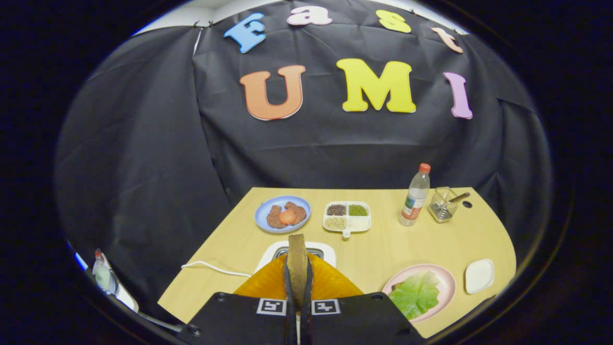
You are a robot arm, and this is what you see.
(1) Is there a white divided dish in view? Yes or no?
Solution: yes
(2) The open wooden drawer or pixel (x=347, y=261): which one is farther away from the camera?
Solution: I can't tell, because I don't see any open wooden drawer.
